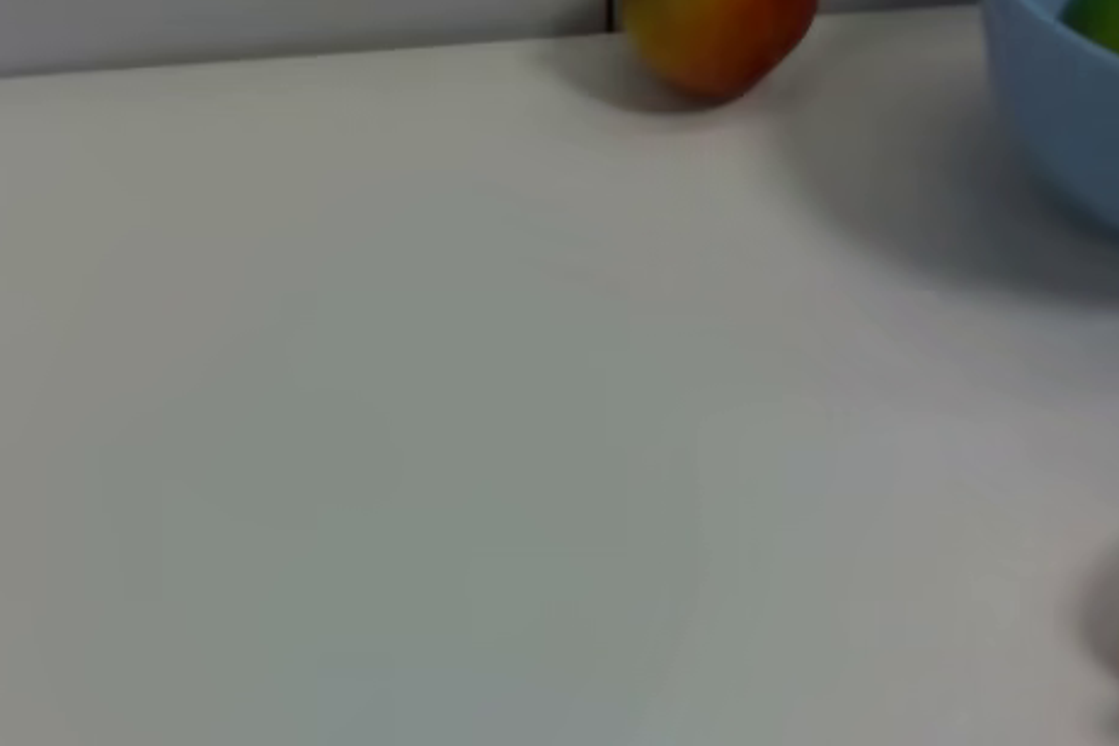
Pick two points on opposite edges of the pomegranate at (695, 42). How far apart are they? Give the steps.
Real span ≈ 6.3 cm
Opposite edges: (630, 42), (798, 42)
Span in pixels = 798 - 630 = 168 px
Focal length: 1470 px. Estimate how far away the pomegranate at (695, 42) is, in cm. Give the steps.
Depth = focal length · real span / span in pixels = 1470 · 6.3 / 168 = 55.1 cm
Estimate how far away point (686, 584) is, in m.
0.429
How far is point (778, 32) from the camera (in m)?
0.558
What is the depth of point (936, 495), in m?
0.446
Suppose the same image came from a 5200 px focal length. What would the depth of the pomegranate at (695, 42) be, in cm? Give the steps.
Depth = focal length · real span / span in pixels = 5200 · 6.3 / 168 = 195.0 cm
